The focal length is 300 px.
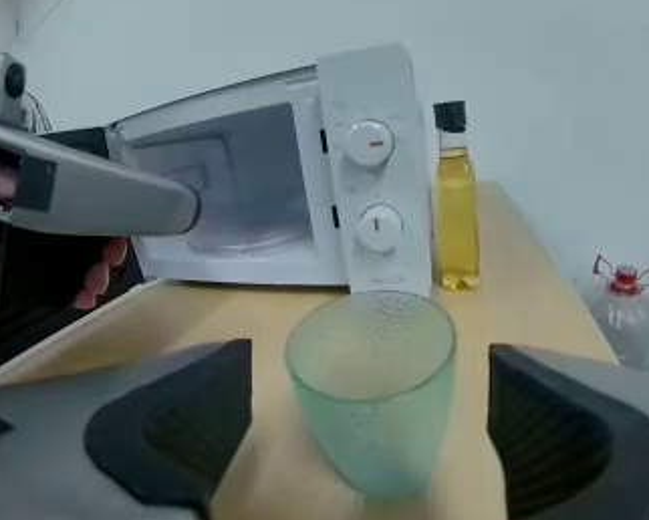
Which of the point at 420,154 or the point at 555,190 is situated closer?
the point at 420,154

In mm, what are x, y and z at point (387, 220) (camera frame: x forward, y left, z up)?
(249, -53, 32)

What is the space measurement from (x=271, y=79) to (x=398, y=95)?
136mm

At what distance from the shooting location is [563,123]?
616 millimetres

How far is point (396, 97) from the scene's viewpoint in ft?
0.692

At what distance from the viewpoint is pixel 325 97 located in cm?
23.0

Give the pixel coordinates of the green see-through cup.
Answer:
(373, 390)

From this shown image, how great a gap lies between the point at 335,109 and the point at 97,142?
34.2cm

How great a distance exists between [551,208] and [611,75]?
42.3cm

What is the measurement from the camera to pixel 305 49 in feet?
2.603

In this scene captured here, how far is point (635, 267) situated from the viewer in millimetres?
685

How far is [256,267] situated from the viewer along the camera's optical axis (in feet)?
1.224

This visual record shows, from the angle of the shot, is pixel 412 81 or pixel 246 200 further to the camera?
pixel 246 200

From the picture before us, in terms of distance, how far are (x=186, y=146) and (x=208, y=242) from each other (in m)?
0.208

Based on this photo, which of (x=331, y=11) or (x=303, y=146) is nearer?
(x=303, y=146)

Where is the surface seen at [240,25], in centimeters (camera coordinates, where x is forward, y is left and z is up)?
(83.0, 31.2, 77.2)

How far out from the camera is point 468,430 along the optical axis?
0.173 metres

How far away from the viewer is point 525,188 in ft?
2.403
